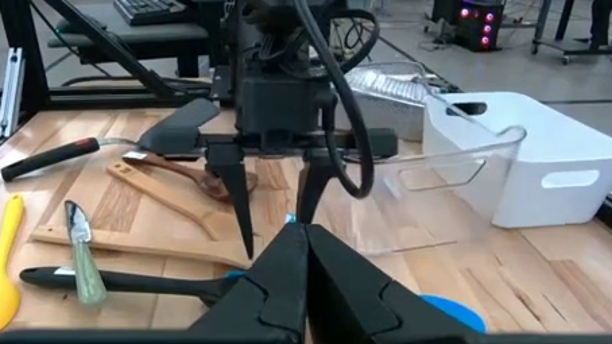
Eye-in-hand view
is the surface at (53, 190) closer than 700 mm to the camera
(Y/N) Y
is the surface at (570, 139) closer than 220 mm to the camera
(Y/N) N
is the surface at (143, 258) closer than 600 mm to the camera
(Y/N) Y
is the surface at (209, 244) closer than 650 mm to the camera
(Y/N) Y
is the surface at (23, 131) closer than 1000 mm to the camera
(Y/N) Y
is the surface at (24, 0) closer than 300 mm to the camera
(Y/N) N
